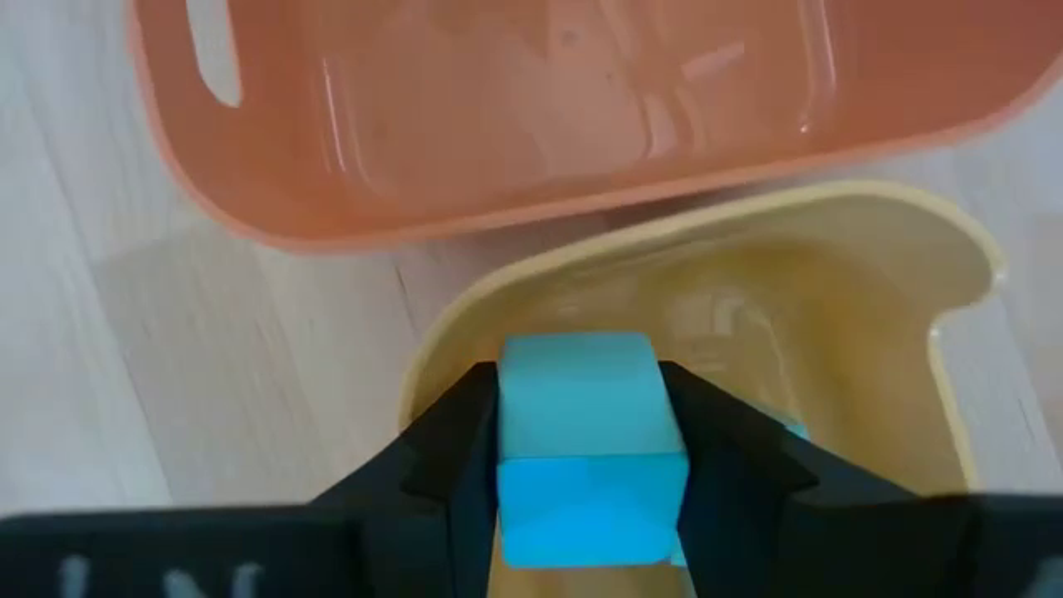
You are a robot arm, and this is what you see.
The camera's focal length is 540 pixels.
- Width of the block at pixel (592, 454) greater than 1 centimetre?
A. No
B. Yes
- B. Yes
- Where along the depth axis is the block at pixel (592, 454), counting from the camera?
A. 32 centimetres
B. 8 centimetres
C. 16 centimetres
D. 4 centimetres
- B. 8 centimetres
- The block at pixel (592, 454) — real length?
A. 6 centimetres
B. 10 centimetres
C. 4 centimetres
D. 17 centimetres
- C. 4 centimetres
